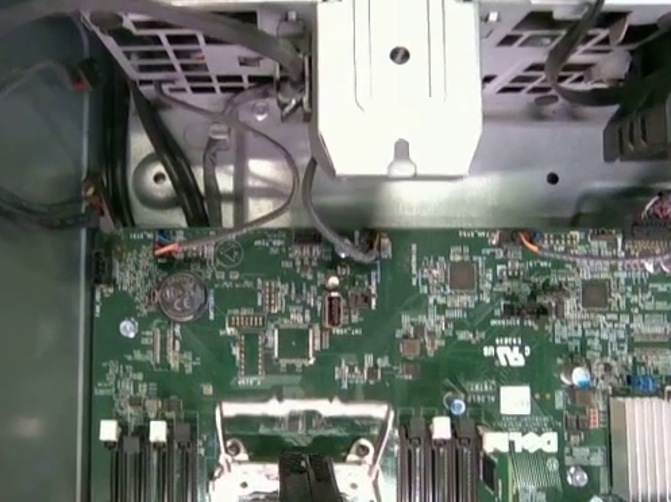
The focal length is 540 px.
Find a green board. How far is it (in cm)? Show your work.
Pixel: (462, 317)
Endpoints: (92, 384), (608, 397)
Size in the image = √((608 − 92)² + (397 − 384)²) = 516 px
Real size ≈ 22.6 cm
Depth = focal length × real size / size in the image = 540 × 22.6 / 516 = 23.7 cm
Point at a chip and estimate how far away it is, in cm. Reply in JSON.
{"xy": [594, 290], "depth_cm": 23.2}
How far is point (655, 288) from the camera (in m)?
0.23
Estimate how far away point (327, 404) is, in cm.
23.2
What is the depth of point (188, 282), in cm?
22.9
